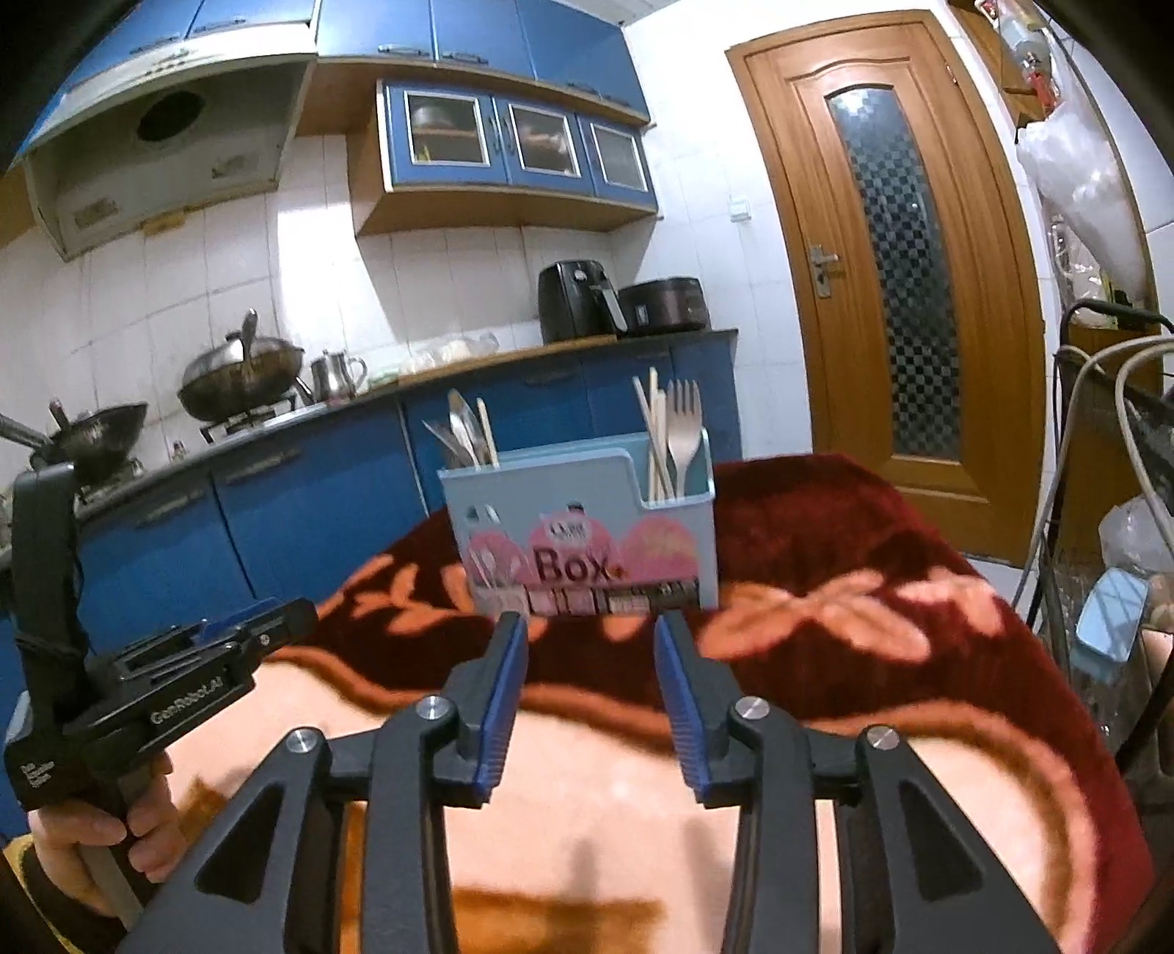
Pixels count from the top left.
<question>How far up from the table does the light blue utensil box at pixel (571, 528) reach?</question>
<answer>11cm.</answer>
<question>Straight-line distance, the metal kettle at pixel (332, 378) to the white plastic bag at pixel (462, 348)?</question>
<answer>36cm.</answer>
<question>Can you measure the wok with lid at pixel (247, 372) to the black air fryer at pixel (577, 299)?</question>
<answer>95cm.</answer>
